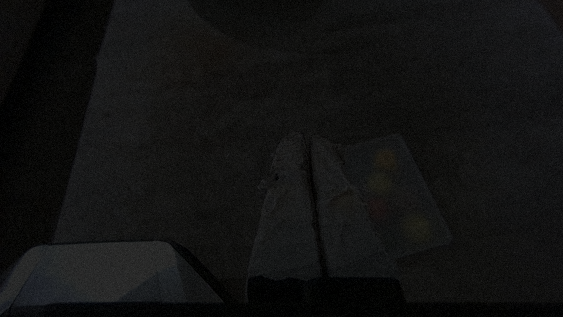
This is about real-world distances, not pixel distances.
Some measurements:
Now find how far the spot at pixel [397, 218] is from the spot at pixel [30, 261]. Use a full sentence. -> Measured in 3D, the distance from the spot at pixel [30, 261] to the spot at pixel [397, 218] is 0.698 m.
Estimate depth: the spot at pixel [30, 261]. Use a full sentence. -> The camera sees the spot at pixel [30, 261] at a depth of 0.457 m.
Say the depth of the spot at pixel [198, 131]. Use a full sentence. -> The spot at pixel [198, 131] appears at a camera distance of 0.840 m.
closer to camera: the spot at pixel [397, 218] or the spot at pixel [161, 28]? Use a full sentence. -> Of the spot at pixel [397, 218] and the spot at pixel [161, 28], the one in front from the camera's view is the spot at pixel [397, 218].
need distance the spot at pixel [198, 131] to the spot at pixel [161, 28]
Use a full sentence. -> The Euclidean distance from the spot at pixel [198, 131] to the spot at pixel [161, 28] measures 0.494 m.
